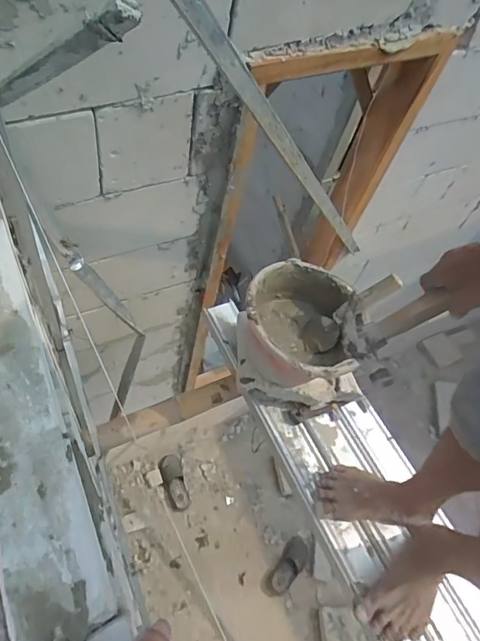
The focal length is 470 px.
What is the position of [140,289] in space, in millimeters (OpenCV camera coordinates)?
(-274, -88, 1245)

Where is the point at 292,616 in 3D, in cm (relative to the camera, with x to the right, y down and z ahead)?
(23.1, 140.2, 253.8)

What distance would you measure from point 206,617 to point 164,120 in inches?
94.95

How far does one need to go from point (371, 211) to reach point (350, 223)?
8.7 centimetres

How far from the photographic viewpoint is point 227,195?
1.02 meters

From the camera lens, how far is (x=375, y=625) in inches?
35.95

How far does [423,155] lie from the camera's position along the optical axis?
4.353 ft

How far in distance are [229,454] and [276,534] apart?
0.46 metres

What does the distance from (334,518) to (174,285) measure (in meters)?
0.67

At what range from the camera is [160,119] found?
30.56 inches

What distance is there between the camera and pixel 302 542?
2.69 metres

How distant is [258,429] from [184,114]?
210.1 cm

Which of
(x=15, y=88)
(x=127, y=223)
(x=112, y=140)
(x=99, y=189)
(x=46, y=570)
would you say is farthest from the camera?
(x=127, y=223)

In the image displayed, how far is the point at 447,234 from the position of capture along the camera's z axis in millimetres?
1925

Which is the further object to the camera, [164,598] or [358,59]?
[164,598]

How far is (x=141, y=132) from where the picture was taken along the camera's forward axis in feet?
2.57

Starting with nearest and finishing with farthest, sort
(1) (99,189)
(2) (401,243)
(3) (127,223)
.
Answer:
(1) (99,189), (3) (127,223), (2) (401,243)

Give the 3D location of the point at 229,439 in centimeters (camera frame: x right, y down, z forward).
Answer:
(-8.3, 67.4, 287.7)

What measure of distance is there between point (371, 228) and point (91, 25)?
1.31 metres

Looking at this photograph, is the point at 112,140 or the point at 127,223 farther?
the point at 127,223

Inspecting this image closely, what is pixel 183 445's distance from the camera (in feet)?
9.23

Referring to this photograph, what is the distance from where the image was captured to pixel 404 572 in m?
0.93

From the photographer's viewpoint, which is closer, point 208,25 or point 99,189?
point 208,25
